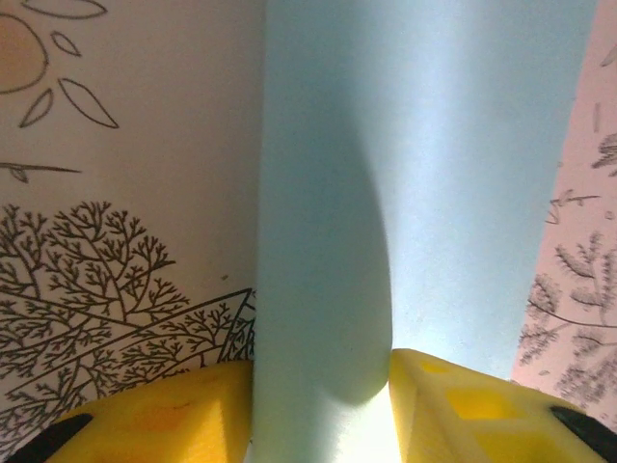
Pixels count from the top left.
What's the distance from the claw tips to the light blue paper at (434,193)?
Around 53 mm to the light blue paper at (434,193).
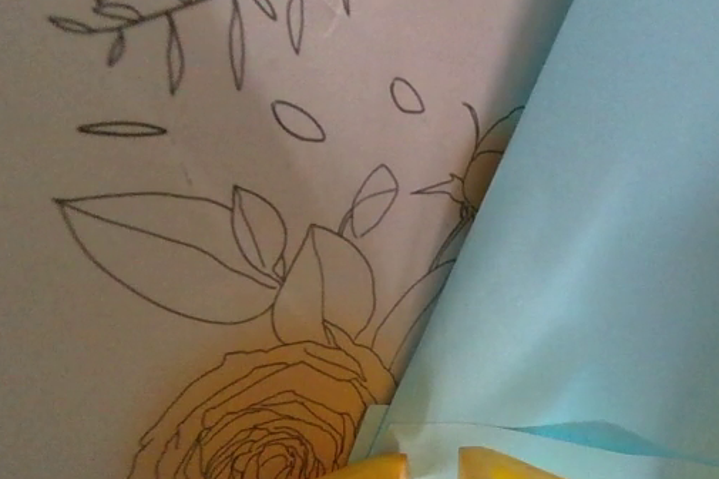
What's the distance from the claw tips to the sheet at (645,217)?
Around 66 mm to the sheet at (645,217).
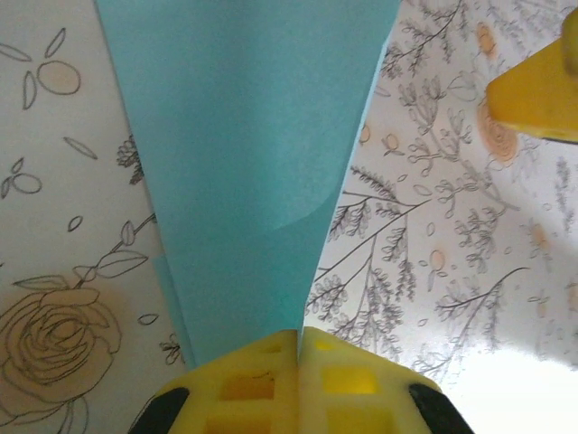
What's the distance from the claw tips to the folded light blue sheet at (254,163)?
Around 56 mm to the folded light blue sheet at (254,163).
